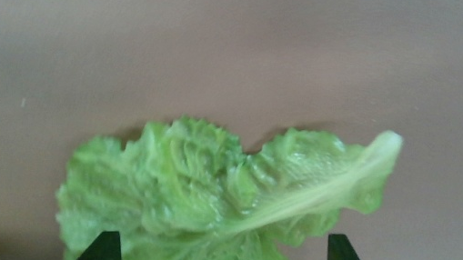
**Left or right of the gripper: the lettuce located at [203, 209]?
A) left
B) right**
A

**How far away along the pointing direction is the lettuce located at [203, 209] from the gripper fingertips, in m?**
0.006m

